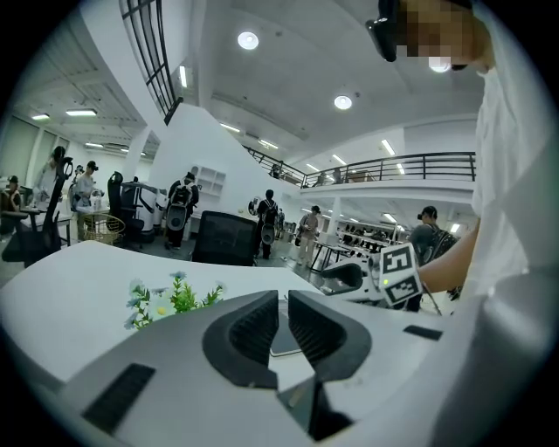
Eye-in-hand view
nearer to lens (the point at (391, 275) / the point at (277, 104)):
point at (391, 275)
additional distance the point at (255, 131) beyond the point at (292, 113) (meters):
1.8
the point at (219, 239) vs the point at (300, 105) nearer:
point at (219, 239)
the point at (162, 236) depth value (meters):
2.5
